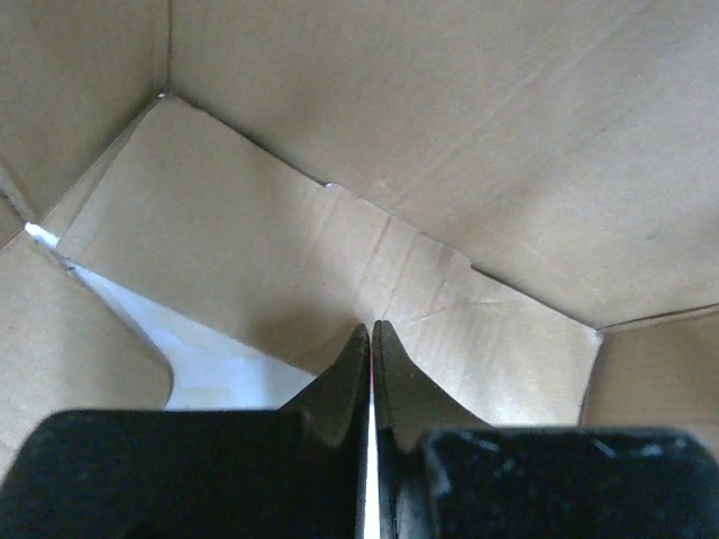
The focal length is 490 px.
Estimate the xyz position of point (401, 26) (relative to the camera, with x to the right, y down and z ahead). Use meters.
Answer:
(0.009, -0.053, 0.106)

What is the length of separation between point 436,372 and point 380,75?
0.327ft

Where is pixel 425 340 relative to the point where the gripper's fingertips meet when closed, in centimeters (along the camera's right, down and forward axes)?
(1.9, 0.6, 2.2)

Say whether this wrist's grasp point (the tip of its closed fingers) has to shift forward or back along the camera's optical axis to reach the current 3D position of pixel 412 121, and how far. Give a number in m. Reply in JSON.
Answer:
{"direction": "back", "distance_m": 0.018}

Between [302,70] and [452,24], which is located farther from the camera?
[302,70]

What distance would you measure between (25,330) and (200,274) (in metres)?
0.047

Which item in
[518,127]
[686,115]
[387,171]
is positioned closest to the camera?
[686,115]

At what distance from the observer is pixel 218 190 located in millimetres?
158

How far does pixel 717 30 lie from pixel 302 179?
12.1cm

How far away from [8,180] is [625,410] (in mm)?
194

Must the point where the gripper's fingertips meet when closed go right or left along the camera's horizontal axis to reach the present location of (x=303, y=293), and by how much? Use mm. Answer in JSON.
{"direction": "left", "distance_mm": 23}

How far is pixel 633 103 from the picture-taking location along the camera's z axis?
10.2cm

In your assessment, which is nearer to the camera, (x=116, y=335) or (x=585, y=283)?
(x=116, y=335)

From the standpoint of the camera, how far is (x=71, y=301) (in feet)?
0.447

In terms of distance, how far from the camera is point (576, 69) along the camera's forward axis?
10.0cm

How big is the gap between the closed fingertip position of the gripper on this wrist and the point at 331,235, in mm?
39

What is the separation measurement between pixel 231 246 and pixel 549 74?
0.338ft

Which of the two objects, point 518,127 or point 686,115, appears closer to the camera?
point 686,115

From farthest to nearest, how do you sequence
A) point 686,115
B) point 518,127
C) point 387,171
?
point 387,171, point 518,127, point 686,115

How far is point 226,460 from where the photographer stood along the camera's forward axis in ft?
0.106

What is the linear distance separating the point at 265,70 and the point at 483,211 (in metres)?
0.078

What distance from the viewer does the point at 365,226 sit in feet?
0.570

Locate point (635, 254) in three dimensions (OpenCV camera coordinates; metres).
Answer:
(0.084, -0.005, 0.144)

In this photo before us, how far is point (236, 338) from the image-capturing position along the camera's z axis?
0.489ft

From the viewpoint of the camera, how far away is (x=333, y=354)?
158 millimetres

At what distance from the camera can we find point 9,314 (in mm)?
130

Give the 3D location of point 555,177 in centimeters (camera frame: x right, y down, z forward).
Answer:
(5.3, -2.5, 12.9)
